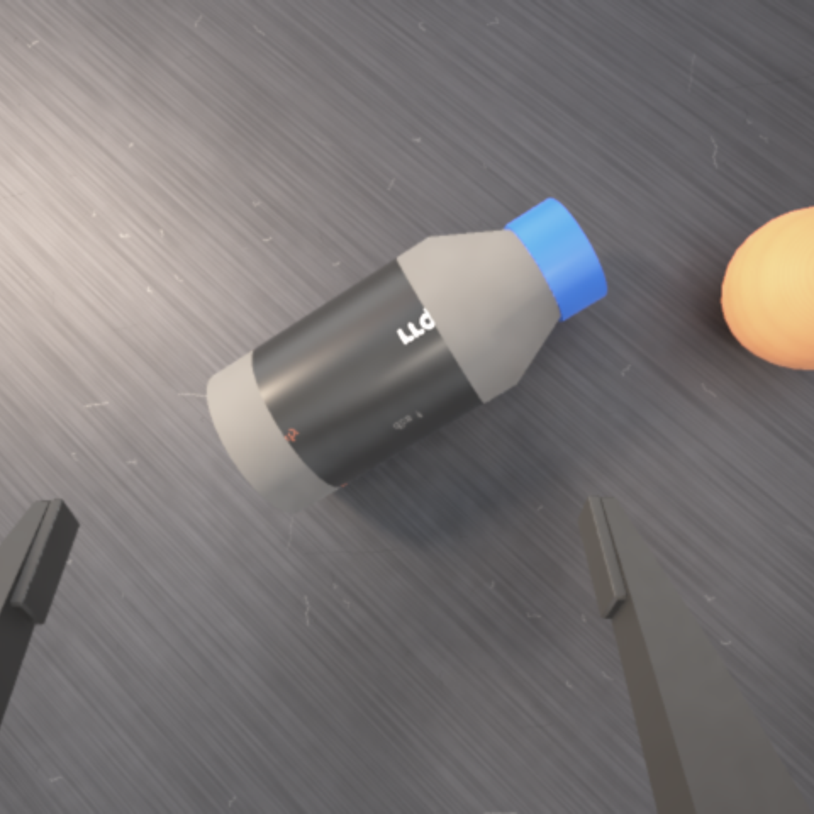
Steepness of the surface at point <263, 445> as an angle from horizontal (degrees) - 14 deg
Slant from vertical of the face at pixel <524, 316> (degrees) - 46 deg
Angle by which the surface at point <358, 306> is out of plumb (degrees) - 56 deg
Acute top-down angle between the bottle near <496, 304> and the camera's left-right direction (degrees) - 30 deg
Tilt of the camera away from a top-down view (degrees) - 10 deg
